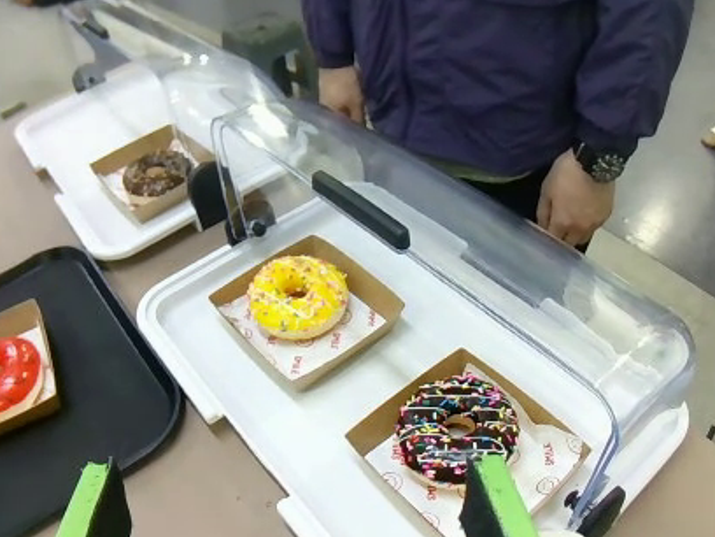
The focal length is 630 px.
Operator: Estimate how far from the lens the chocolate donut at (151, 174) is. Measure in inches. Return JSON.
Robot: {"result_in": 30.1}
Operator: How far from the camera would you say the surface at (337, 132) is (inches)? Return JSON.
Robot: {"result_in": 20.8}
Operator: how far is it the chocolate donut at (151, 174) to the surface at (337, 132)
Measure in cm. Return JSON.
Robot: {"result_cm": 33.9}
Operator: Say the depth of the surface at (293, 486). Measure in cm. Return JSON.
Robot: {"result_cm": 46.5}
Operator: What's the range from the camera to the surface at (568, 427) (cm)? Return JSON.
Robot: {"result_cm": 47.0}
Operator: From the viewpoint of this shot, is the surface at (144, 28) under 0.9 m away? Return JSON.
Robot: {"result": true}
